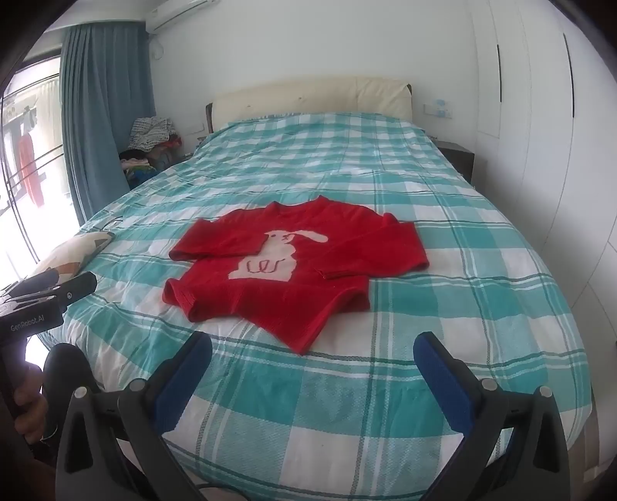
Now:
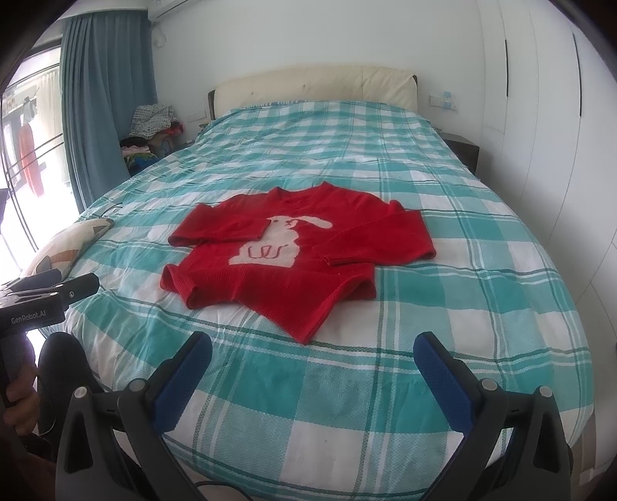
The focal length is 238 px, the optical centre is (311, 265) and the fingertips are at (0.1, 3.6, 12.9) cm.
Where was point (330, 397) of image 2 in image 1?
[326, 404]
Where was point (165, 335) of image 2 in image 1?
[168, 347]
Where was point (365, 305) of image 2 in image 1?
[359, 316]
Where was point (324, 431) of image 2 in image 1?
[320, 436]
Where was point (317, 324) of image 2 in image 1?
[313, 335]
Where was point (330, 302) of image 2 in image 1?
[325, 314]
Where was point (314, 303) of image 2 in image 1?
[310, 315]
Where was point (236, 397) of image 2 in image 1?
[237, 405]
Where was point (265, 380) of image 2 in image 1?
[263, 388]
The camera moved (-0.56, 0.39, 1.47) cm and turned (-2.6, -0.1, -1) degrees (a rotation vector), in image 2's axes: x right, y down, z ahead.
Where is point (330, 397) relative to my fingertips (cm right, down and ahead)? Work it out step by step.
Match in image 1: (326, 404)
Lens distortion: too large to triangulate
Depth by eye ≈ 22.6 cm
Right of the camera ≈ 2.1 cm
Down from the camera ≈ 14.1 cm
Offset = (right, down, depth) - fingertips = (2.1, 14.1, 22.6) - (0.1, 3.6, 12.9) = (2.0, 10.5, 9.7) cm
Between the fingers? no
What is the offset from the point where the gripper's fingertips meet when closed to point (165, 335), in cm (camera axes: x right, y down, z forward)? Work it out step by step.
Match in image 1: (168, 347)
Lens distortion: too large to triangulate
Depth by eye ≈ 28.4 cm
Right of the camera ≈ -20.8 cm
Down from the camera ≈ 10.1 cm
Offset = (right, down, depth) - fingertips = (-20.8, 10.1, 28.4) - (0.1, 3.6, 12.9) = (-20.9, 6.5, 15.5) cm
Between the fingers? no
